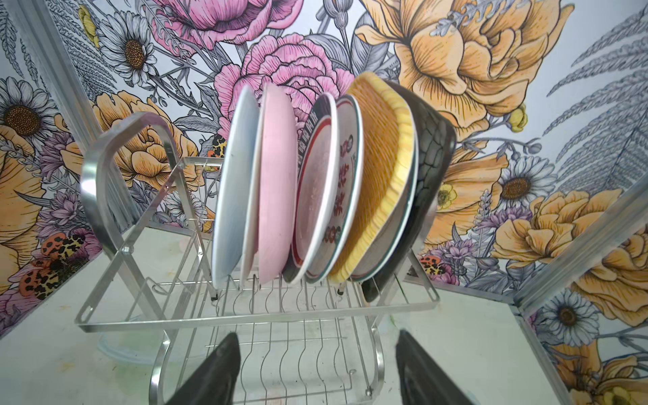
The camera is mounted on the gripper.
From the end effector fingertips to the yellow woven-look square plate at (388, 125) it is 0.164 m.
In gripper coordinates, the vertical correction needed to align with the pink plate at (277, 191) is 0.025 m up.
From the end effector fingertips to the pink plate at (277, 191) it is 0.102 m.
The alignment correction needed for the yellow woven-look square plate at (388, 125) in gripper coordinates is 0.058 m to the right and 0.063 m up.
